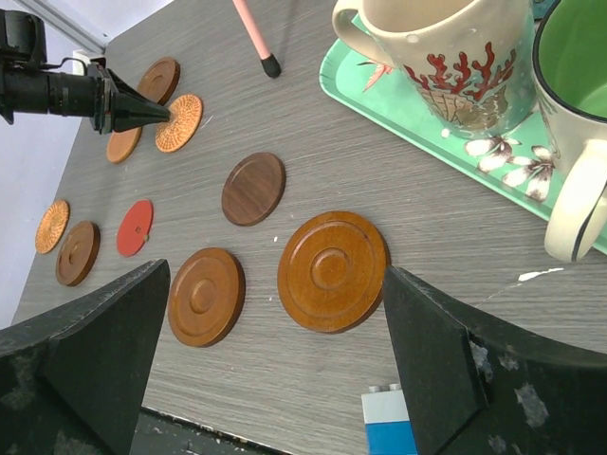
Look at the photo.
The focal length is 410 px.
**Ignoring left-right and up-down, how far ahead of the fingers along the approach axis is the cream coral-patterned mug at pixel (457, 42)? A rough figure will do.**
Depth-wise, along the approach, the cream coral-patterned mug at pixel (457, 42) lies in front of the fingers by 6 in.

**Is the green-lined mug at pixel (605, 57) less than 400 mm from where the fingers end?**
Yes

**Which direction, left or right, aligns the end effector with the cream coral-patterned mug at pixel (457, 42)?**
From the hand's current position, the cream coral-patterned mug at pixel (457, 42) is to the right.

